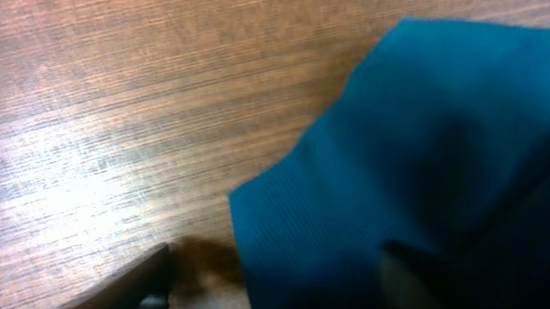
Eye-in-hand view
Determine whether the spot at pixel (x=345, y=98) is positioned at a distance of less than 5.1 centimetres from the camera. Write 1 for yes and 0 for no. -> 0
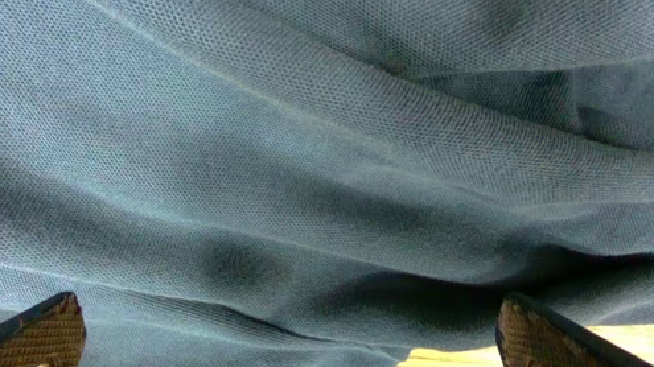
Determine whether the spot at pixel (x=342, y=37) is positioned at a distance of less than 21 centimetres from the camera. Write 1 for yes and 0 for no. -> 1
